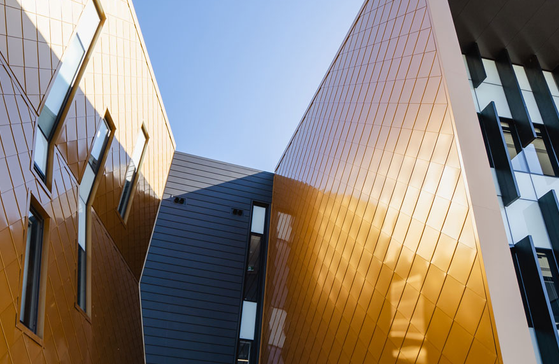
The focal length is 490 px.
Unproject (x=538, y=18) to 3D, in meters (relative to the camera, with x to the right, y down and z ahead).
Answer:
(5.98, -3.79, 10.83)

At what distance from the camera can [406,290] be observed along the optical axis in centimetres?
714

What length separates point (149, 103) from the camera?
46.6 feet

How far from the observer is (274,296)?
14514mm

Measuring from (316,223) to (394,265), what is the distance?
15.3 ft

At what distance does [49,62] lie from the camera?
7866 millimetres

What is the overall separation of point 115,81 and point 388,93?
6.08m

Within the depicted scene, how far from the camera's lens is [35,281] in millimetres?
7131

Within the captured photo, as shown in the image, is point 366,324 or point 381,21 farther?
point 381,21

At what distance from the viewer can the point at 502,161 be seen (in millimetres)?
8957

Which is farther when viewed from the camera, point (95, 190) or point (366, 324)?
point (95, 190)

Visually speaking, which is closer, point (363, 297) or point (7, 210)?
point (7, 210)

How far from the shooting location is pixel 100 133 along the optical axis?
10.8 m

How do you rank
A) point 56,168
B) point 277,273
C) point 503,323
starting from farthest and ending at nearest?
point 277,273
point 56,168
point 503,323

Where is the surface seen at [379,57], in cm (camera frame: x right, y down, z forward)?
(207, -259, 1003)

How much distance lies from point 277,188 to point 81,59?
9.40 meters

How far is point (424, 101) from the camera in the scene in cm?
757

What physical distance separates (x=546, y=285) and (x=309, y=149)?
7696mm

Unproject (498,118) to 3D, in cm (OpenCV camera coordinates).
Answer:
(441, -127, 957)

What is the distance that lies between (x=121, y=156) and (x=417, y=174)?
299 inches

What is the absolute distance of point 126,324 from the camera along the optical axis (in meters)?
12.1

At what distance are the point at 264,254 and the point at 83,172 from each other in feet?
26.7

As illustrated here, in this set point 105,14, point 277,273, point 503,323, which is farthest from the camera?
point 277,273
